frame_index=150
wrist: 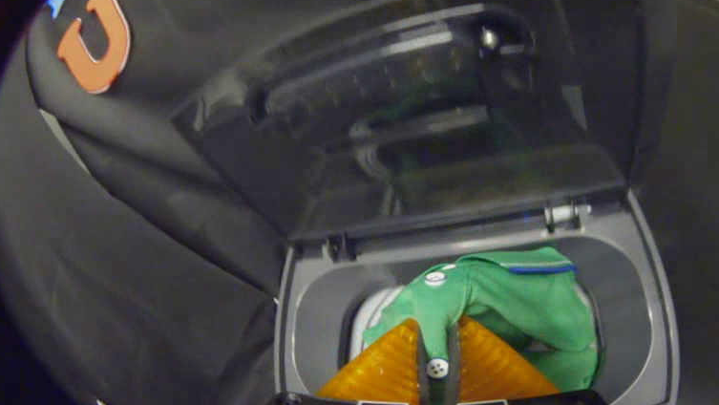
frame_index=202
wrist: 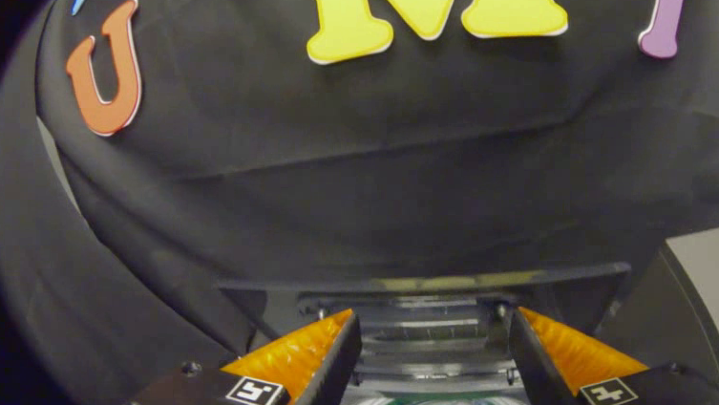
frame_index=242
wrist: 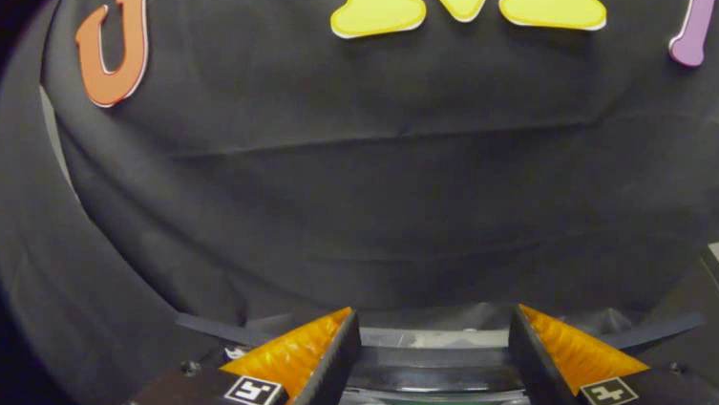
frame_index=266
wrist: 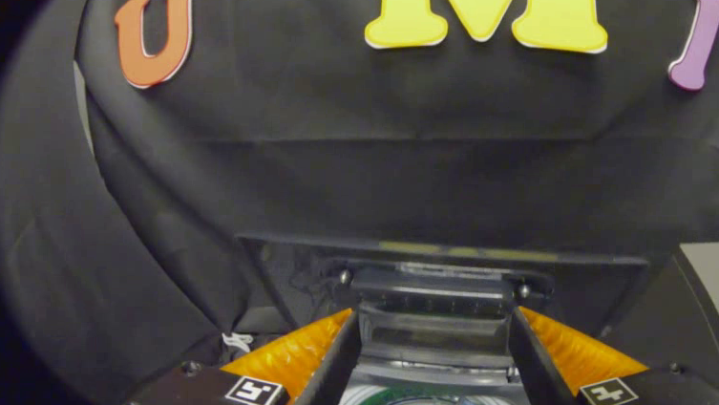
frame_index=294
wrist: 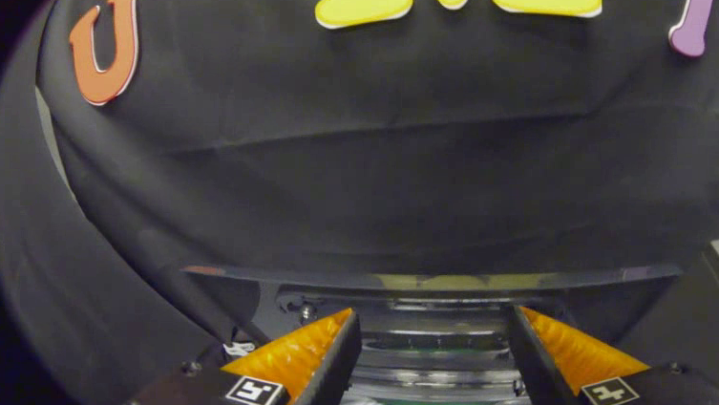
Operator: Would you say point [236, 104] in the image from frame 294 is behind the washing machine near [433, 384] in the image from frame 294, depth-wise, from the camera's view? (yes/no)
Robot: yes
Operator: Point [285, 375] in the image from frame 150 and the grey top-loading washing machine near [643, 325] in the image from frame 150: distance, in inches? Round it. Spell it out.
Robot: fifteen inches
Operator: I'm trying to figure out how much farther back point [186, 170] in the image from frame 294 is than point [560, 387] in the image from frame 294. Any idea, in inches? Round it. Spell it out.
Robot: twenty inches
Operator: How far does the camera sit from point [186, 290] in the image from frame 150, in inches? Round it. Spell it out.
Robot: thirty-six inches
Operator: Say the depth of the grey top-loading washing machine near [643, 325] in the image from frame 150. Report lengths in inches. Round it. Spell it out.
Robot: seven inches
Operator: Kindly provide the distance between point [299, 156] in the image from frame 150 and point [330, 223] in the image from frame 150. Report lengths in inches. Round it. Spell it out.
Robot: four inches
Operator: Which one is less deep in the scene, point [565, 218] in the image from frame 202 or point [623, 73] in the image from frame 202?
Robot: point [623, 73] in the image from frame 202
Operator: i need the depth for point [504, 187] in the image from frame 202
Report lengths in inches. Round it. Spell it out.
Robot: twenty-two inches
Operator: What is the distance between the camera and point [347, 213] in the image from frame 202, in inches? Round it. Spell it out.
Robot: twenty-five inches
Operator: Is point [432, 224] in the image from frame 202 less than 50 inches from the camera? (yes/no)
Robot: yes
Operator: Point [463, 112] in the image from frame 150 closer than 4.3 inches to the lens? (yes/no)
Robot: no
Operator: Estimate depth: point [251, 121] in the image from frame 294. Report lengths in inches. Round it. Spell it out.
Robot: eighteen inches
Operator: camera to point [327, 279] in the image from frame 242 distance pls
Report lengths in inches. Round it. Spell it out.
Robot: thirty-two inches
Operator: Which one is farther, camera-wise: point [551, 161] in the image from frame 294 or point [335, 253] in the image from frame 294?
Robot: point [335, 253] in the image from frame 294
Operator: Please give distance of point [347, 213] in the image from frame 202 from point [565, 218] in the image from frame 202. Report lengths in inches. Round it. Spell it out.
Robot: twenty inches
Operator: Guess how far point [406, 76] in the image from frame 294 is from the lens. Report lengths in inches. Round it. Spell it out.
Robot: fifteen inches
